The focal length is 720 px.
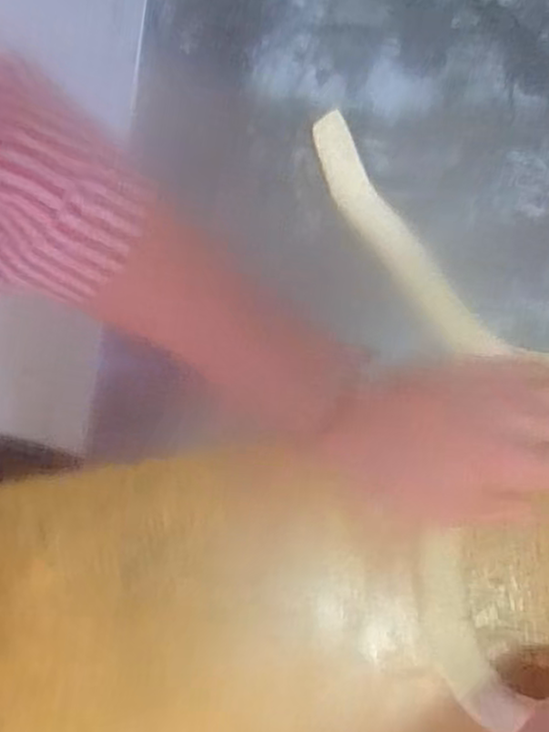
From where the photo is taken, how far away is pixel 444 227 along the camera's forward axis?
0.44 m

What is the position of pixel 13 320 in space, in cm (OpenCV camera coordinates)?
(-25.6, -4.6, 75.3)

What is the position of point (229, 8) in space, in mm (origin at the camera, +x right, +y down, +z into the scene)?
(-27, -241, 485)

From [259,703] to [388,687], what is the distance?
7.4 centimetres

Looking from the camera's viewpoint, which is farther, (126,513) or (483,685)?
(126,513)

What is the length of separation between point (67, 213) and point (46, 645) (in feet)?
0.85

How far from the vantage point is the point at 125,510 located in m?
0.42

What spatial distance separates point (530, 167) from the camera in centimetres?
44.0

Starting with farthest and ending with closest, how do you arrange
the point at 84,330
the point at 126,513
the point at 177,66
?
the point at 84,330, the point at 177,66, the point at 126,513

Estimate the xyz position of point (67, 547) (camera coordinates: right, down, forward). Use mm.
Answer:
(-115, 103, 427)

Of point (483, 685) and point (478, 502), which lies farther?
point (483, 685)

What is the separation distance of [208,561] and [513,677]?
0.601ft

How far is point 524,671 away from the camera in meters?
0.39

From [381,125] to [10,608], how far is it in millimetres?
365

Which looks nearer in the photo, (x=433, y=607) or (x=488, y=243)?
(x=433, y=607)

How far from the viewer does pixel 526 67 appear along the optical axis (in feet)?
1.48

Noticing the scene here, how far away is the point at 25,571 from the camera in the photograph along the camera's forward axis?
0.43 metres

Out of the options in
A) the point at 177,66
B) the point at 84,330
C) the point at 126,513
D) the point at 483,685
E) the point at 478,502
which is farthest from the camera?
the point at 84,330

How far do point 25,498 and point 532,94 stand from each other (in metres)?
0.40

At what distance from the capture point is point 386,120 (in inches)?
18.03

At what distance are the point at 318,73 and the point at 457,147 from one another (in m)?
0.10

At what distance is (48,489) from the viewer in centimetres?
43.2

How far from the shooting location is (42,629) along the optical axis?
1.387 ft
